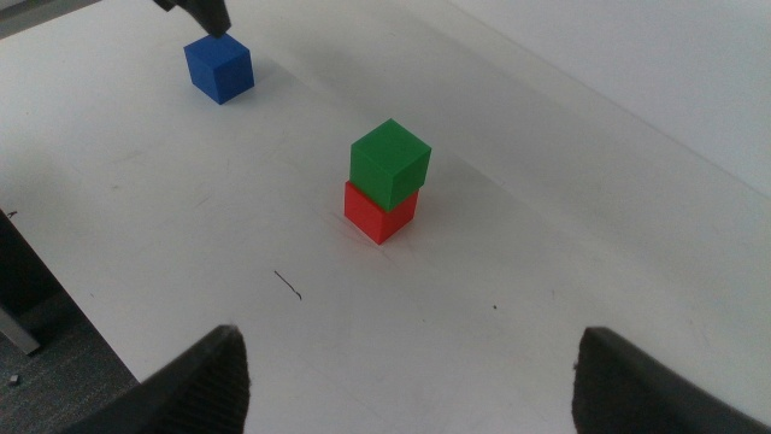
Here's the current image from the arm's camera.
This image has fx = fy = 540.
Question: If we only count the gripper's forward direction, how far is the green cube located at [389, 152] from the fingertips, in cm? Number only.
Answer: 35

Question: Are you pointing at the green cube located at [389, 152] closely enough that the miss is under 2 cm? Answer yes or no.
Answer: no

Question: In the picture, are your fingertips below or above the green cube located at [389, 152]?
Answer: below

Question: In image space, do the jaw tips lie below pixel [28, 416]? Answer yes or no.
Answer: no

